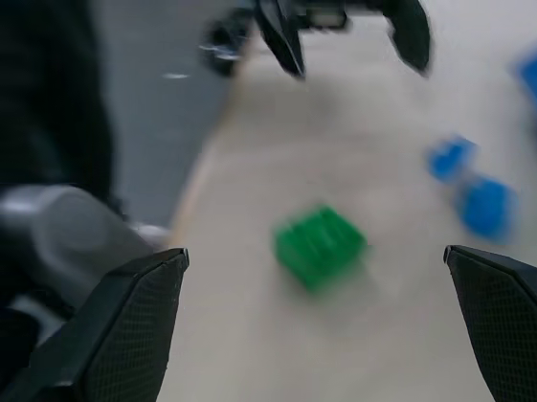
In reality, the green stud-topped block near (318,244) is 3.9 cm wide.
